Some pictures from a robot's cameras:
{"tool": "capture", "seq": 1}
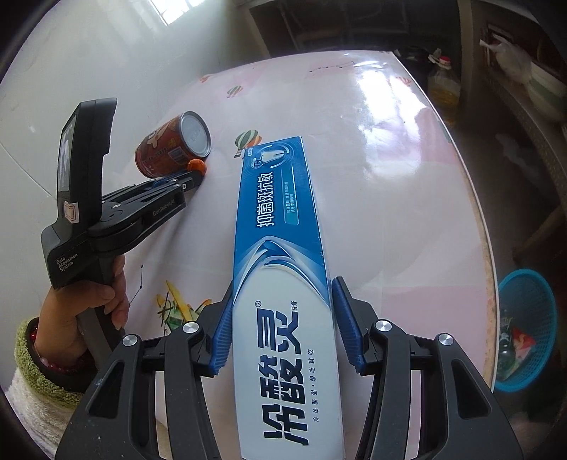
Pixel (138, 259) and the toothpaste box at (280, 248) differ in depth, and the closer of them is the toothpaste box at (280, 248).
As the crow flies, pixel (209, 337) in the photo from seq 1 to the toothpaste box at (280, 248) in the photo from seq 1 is 5.5 cm.
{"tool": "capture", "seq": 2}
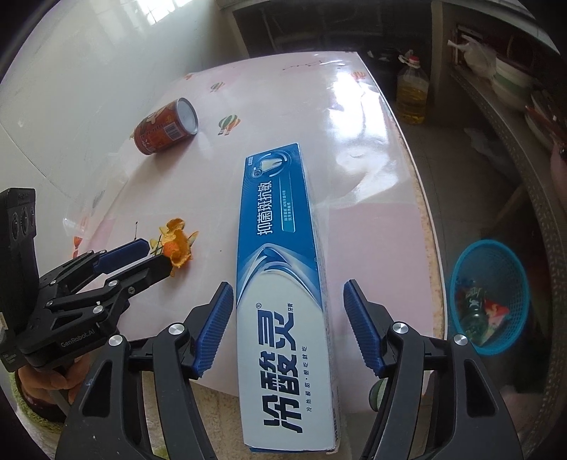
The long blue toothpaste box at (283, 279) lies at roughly 10.9 cm from the camera.
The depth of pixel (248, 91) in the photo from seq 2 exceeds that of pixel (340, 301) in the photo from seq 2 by 18.7 cm.
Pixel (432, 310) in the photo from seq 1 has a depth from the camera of 9.7 cm.
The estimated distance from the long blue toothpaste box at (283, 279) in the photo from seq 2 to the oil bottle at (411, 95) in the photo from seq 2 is 103.7 cm.
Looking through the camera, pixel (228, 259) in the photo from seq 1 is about 15.9 cm away.
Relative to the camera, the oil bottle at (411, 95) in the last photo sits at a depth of 71.9 cm.
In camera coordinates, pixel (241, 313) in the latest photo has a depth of 10.6 cm.
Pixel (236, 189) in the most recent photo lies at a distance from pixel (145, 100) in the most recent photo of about 57.4 cm.
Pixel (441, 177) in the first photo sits 13.4 cm from the camera.
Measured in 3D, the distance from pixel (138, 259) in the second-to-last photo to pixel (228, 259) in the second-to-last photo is 13.1 cm.
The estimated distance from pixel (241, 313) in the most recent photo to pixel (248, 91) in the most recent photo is 35.8 cm.
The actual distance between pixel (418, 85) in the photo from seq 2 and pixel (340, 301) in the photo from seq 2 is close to 101.7 cm.
